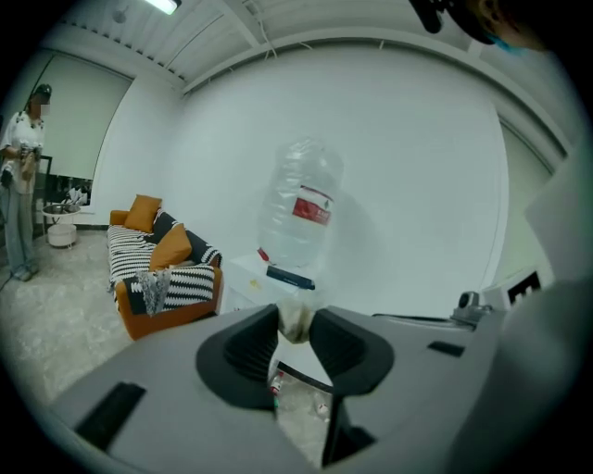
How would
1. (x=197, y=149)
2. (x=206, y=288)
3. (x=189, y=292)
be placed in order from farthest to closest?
(x=197, y=149)
(x=206, y=288)
(x=189, y=292)

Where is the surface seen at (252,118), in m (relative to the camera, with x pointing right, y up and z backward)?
(-0.351, 0.943, -0.879)

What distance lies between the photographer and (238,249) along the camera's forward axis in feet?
2.921

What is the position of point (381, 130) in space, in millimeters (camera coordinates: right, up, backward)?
(451, 570, -575)

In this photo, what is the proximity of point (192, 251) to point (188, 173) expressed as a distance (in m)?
0.844

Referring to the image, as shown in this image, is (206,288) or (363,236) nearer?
(363,236)

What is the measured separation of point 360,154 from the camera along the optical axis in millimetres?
619

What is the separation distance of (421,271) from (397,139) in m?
0.677

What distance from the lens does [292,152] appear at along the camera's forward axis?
0.431 m

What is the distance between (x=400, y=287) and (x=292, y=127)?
43.01 inches

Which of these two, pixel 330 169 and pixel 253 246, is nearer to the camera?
pixel 330 169

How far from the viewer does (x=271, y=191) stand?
18.73 inches

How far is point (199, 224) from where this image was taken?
1.045m

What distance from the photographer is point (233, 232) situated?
0.909m

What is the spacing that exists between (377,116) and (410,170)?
14.75 inches

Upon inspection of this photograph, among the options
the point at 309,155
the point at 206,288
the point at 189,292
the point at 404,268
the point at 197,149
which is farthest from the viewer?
the point at 197,149

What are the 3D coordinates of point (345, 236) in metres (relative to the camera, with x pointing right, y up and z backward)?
(0.228, 0.003, -0.643)

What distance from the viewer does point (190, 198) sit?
1.110 meters

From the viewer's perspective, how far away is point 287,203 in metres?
0.437

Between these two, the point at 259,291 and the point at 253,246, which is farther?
the point at 253,246

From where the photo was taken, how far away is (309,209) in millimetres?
439

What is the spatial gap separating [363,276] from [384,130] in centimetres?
77.2

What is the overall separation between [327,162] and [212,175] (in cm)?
101.7
